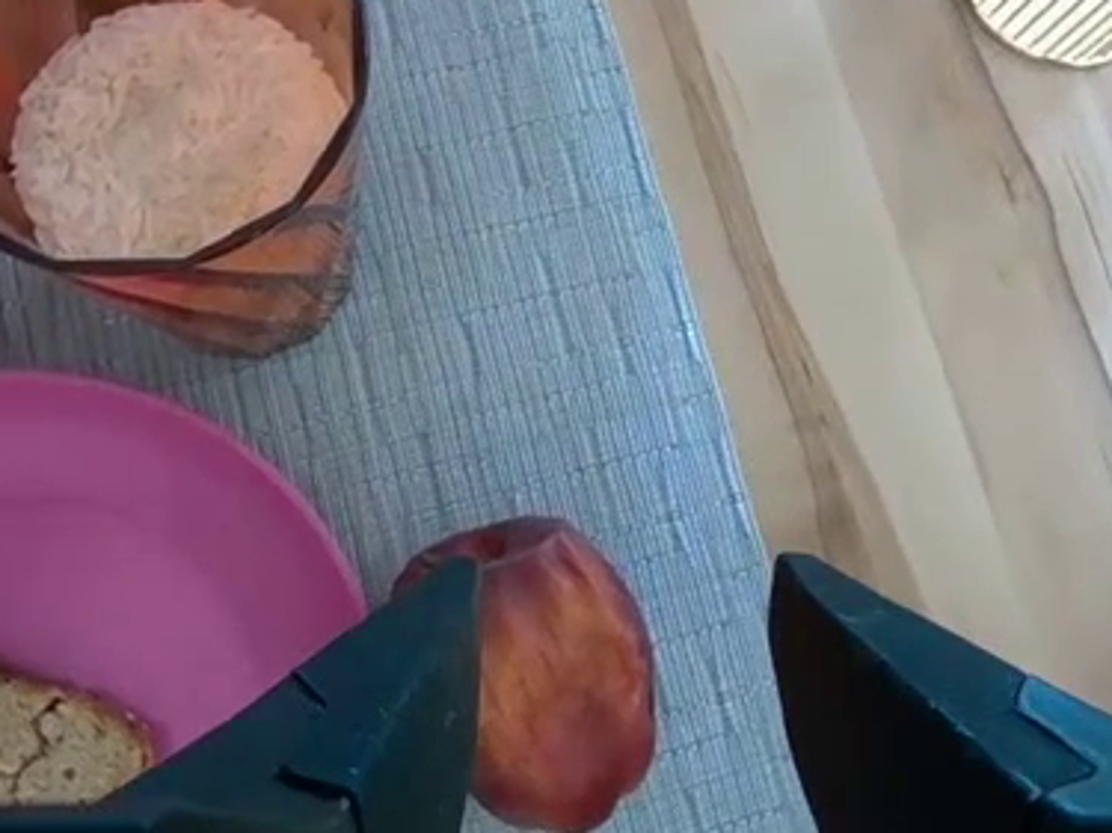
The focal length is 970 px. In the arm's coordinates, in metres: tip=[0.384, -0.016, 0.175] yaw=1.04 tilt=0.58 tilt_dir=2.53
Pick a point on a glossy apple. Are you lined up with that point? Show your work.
Glossy apple: at (558, 668)
Spot straight below the gripper: (571, 643)
Offset right in the image ≈ -0.003 m
Offset up in the image ≈ -0.006 m
Image right, in the arm's axes = (cos(yaw), sin(yaw)) = (cos(1.04), sin(1.04)) = (0.506, 0.862)
Image up, in the arm's axes = (-sin(yaw), cos(yaw)) = (-0.862, 0.506)
Move = offset right × image right + offset up × image up = -0.003 × (0.506, 0.862) + (-0.006) × (-0.862, 0.506) = (0.004, -0.006) m
Target = tip + move = (0.384, -0.016) + (0.004, -0.006) = (0.388, -0.022) m
Distance to move = √(0.004² + (-0.006)²) = 0.007 m
Lined up (within 0.02 m)? 0.007 < 0.02, so yes
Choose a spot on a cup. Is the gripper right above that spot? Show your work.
Cup: at (182, 134)
Spot straight below the gripper: (571, 643)
Offset right in the image ≈ -0.090 m
Offset up in the image ≈ 0.110 m
Image right, in the arm's axes = (cos(yaw), sin(yaw)) = (cos(1.04), sin(1.04)) = (0.506, 0.862)
Image up, in the arm's axes = (-sin(yaw), cos(yaw)) = (-0.862, 0.506)
Move = offset right × image right + offset up × image up = -0.090 × (0.506, 0.862) + 0.110 × (-0.862, 0.506) = (-0.140, -0.022) m
Target = tip + move = (0.384, -0.016) + (-0.140, -0.022) = (0.244, -0.038) m
Distance to move = √((-0.140)² + (-0.022)²) = 0.142 m
Lined up (within 0.02 m)? 0.142 ≥ 0.02, so no
